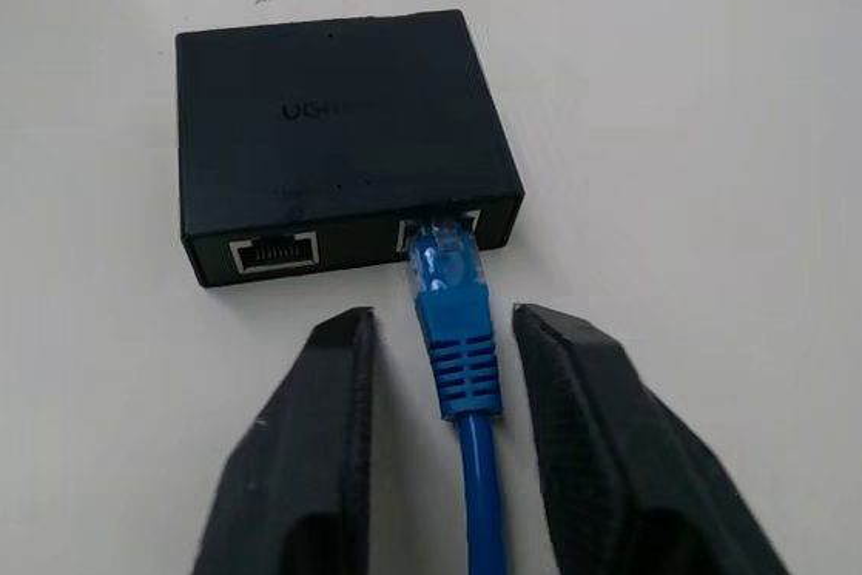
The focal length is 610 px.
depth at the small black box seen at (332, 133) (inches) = 4.2
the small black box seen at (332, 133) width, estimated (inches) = 2.2
